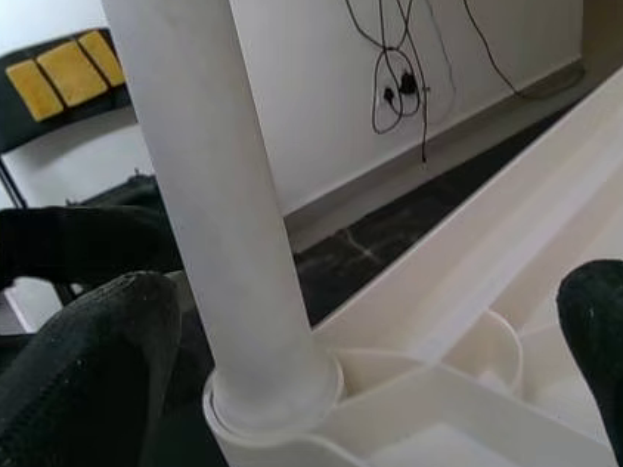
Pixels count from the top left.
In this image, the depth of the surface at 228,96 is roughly 19.9 centimetres.
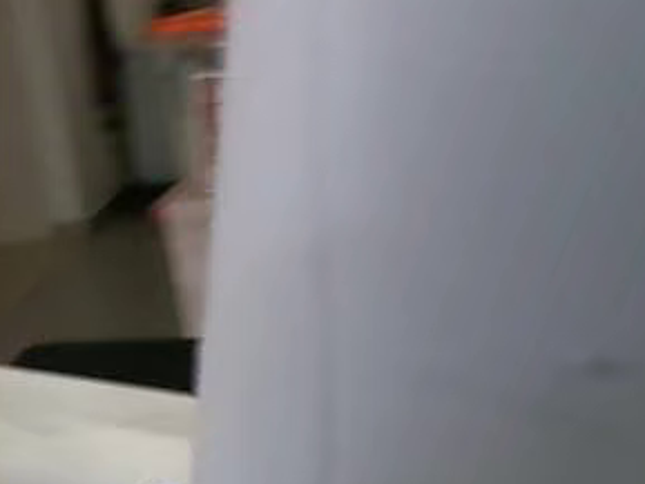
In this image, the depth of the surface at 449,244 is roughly 8.5 centimetres.
